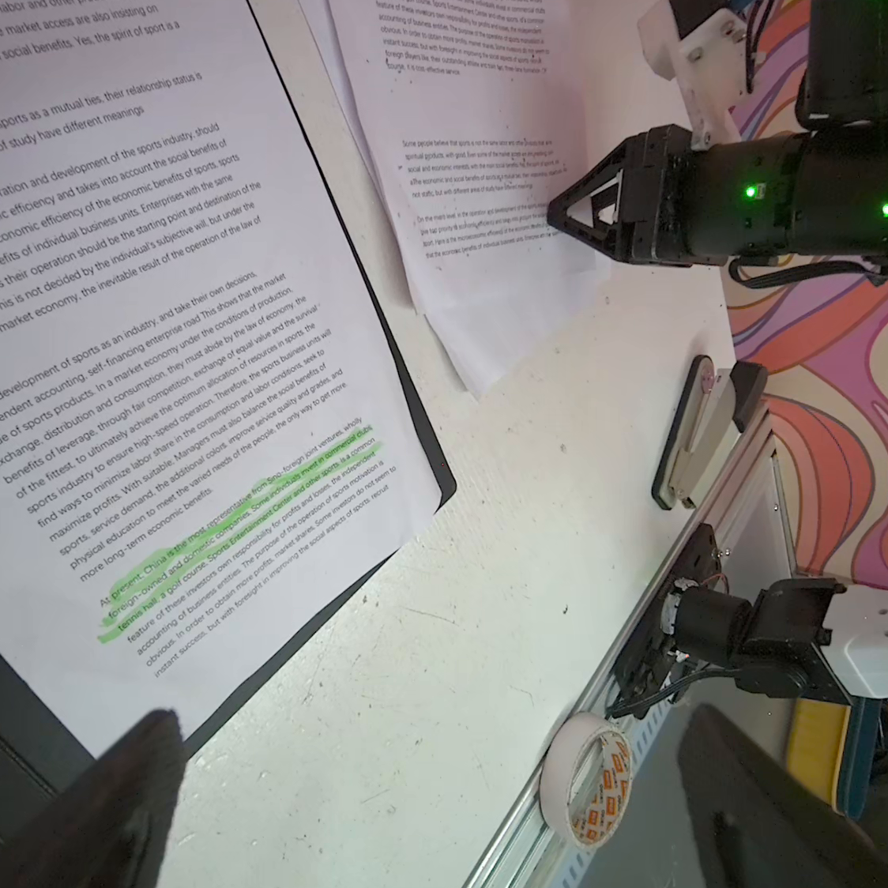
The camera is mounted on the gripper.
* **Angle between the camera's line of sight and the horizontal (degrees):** 48
